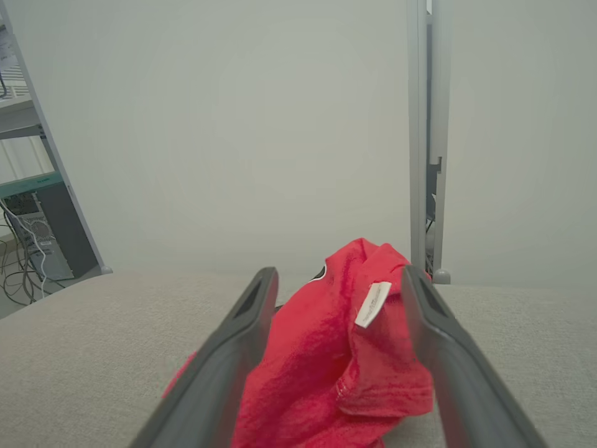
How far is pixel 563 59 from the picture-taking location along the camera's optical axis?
1.522ft

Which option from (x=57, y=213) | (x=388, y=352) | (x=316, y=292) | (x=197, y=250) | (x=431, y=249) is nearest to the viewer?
(x=388, y=352)

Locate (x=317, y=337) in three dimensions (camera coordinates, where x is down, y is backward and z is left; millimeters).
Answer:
(67, -183, -11)

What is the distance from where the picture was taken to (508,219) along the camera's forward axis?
0.592 meters

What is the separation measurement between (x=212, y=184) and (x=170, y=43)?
12.40 inches

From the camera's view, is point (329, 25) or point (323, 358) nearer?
point (323, 358)

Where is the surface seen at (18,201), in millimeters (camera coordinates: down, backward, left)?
(-81, -1223, 1027)

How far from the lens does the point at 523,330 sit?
29.1 cm

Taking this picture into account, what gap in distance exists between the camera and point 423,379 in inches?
7.13

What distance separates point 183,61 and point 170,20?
8.2 cm

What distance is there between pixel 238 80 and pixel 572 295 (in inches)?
27.26

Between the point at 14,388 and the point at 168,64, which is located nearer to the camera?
the point at 14,388

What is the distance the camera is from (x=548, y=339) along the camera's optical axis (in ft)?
0.894

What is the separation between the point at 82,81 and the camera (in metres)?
0.793

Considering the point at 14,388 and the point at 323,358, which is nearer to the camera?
the point at 323,358

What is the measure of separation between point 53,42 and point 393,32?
0.792 metres

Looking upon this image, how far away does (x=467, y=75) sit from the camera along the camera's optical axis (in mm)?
530

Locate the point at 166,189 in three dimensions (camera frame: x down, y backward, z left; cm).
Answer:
(-8.9, -83.8, 33.7)

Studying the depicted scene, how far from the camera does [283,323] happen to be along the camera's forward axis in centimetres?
20.1

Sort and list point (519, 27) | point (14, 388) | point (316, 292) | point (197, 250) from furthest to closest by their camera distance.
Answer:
point (197, 250) > point (519, 27) > point (14, 388) > point (316, 292)

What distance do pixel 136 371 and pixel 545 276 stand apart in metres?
0.744

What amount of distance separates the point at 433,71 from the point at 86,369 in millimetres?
682

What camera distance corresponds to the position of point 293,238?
2.528 ft
